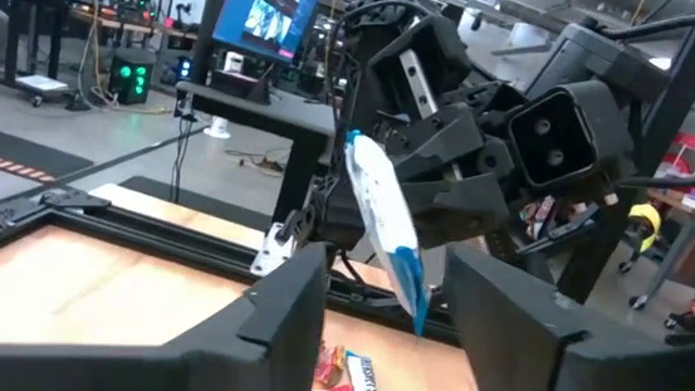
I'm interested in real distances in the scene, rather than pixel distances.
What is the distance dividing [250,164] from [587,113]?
12.855ft

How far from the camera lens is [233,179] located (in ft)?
11.287

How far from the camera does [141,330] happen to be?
429mm

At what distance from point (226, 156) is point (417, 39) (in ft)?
12.933

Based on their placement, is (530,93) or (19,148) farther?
(19,148)

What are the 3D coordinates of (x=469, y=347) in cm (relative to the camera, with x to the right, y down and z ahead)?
(2.7, 3.4, 9.1)

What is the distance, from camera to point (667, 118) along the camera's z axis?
0.492 metres

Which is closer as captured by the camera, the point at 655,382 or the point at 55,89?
the point at 655,382

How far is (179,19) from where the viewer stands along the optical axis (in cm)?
463.9

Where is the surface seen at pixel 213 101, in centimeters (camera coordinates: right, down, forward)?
(-36.5, -25.6, 110.4)

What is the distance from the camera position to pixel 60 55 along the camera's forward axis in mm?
4133

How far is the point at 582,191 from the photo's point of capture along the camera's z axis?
218 millimetres

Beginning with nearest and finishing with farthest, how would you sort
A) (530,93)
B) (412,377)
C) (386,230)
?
(386,230)
(530,93)
(412,377)

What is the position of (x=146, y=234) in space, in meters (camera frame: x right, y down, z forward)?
(-0.286, 0.056, 0.577)

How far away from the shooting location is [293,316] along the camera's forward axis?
0.230 ft

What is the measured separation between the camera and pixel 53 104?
3701 mm

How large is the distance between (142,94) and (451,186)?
198.46 inches

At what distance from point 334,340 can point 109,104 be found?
4.626 metres

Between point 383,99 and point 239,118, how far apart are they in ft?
2.989

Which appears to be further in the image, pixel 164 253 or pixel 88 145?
pixel 88 145

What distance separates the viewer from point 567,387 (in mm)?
56

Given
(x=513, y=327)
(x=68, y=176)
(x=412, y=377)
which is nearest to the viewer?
(x=513, y=327)

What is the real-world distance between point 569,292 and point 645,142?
0.219 m
